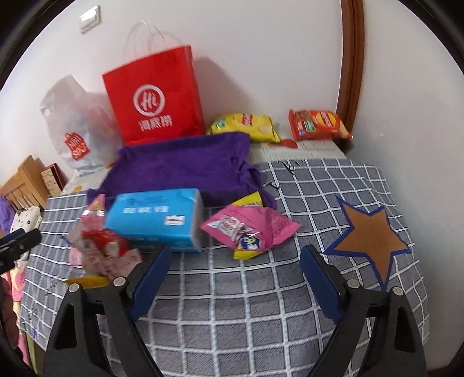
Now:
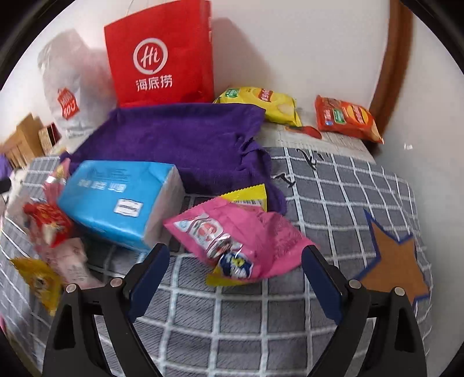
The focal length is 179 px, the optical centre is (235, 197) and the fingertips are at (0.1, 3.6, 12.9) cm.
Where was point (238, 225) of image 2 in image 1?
[248, 217]
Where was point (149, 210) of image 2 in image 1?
[190, 219]
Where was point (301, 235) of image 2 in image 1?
[289, 220]
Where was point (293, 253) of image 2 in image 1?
[285, 231]
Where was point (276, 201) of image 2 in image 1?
[268, 202]
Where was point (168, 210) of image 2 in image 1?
[199, 219]
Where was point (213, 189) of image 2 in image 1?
[224, 201]
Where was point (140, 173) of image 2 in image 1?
[175, 197]
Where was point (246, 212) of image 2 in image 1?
[251, 209]
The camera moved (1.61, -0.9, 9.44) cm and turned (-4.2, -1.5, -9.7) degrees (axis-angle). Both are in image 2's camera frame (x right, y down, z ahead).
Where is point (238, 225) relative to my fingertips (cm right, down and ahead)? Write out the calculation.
Match in image 1: (248, 217)
Lens distortion: small
With the camera's turn undone = (248, 217) rotated by (4.2, 1.5, 9.7) degrees = (250, 206)
Parallax in y = 206 - 225 = -19 px
Pixels from centre = 206 - 197 = 9 px
Depth = (focal length * move down - pixels from centre * move ahead) / parallax = (179 * (-0.9) - 9 * 9.44) / (-19) = (-161.1 - 84.96) / (-19) = -246.06 / (-19) = 13.0 cm
Right of the camera = (x - centre x) * depth / focal length = (238 - 235) * 13.0 / 179 = 0.2 cm
Down from the camera = (y - centre y) * depth / focal length = (225 - 197) * 13.0 / 179 = 2.0 cm
From the fingertips = (right, down, depth) - fingertips = (0.2, 2.0, 13.0) - (0.1, 3.6, 12.9) = (0.1, -1.6, 0.1) cm
Between the fingers? maybe
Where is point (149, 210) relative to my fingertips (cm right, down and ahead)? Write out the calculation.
Match in image 1: (190, 219)
Lens distortion: too large to triangulate
Depth ≈ 13.6 cm
Right of the camera ≈ -7.2 cm
Down from the camera ≈ 1.1 cm
From the fingertips = (right, down, depth) - fingertips = (-7.2, 1.1, 13.6) - (0.1, 3.6, 12.9) = (-7.3, -2.5, 0.7) cm
Between the fingers? no
